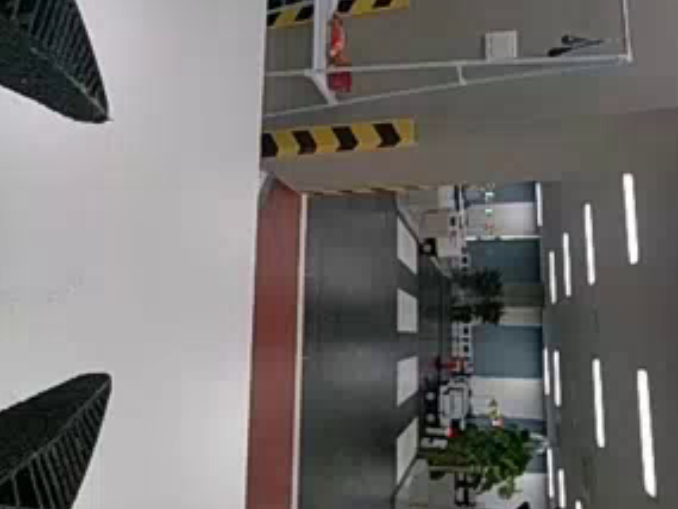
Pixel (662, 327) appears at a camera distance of five hundred twenty-one centimetres.
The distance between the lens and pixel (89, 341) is thirty-six centimetres.
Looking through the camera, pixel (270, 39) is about two hundred forty-seven centimetres away.
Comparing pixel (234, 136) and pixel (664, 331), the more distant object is pixel (664, 331).
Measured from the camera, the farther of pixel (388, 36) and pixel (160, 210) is pixel (388, 36).
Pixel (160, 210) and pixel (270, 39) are two hundred twenty-seven centimetres apart.
